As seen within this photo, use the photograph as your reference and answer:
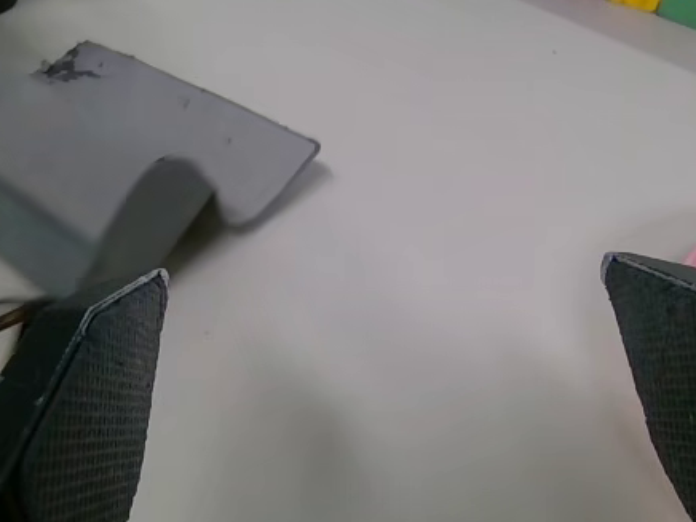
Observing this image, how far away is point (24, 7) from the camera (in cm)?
37.2

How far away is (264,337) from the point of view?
0.21 m

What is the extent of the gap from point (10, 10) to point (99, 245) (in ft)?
0.80

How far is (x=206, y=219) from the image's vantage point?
0.25 m

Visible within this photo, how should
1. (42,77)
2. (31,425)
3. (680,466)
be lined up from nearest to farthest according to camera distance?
1. (31,425)
2. (680,466)
3. (42,77)

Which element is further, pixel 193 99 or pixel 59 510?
pixel 193 99

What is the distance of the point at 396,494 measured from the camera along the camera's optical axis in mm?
174

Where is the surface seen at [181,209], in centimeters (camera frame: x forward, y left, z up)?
(22.8, 6.0, 1.9)

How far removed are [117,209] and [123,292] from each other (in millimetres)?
151

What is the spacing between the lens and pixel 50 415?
0.06 metres

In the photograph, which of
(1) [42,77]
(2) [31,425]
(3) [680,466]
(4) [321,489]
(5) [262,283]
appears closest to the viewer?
(2) [31,425]

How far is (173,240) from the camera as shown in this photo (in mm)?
225

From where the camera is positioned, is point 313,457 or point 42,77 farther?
point 42,77

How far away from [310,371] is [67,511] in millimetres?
138

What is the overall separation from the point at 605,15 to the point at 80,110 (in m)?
0.41

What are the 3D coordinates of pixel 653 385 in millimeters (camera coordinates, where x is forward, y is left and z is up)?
(90, -43, -17)

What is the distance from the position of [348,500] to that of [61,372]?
0.12 m

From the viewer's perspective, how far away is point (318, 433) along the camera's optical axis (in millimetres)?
185

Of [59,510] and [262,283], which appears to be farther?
[262,283]

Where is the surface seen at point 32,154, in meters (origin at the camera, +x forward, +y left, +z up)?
(0.246, 0.126, 0.043)

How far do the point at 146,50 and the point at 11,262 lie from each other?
0.18 m

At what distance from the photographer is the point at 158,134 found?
27.7cm

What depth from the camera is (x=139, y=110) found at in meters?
0.29
